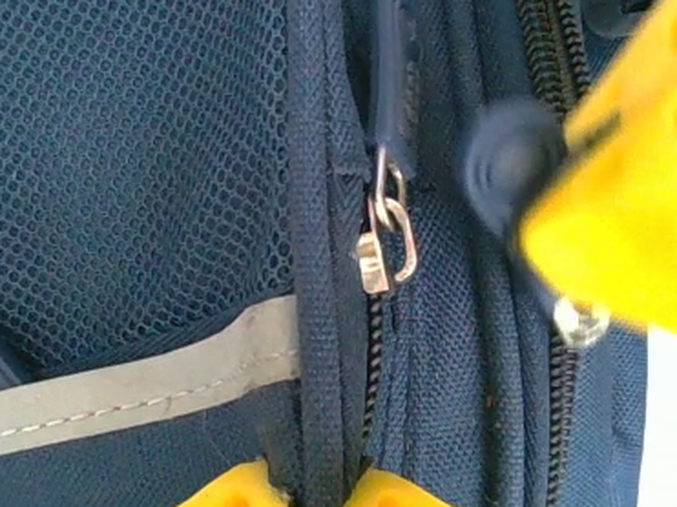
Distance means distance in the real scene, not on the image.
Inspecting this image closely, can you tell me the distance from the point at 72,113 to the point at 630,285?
0.085 metres

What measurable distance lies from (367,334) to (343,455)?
1.6cm

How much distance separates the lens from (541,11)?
0.119m

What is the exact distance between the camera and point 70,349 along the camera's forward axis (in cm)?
11.4

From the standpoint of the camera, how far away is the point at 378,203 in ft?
0.315

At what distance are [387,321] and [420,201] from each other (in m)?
0.021

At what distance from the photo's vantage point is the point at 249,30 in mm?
98

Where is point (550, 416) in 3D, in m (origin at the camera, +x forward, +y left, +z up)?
(0.114, -0.033, -0.025)

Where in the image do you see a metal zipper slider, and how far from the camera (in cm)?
[387,237], 9.8 cm

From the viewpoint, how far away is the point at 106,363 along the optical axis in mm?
109

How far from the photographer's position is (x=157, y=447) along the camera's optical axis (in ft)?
0.343

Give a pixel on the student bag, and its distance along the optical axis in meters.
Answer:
(52, 137), 0.113 meters

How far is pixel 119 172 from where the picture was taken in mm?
110

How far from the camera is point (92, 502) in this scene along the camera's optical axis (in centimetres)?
11.1

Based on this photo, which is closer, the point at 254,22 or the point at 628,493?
the point at 254,22

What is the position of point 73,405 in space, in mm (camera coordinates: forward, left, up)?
(108, 40, -23)

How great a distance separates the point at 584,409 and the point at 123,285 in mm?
78
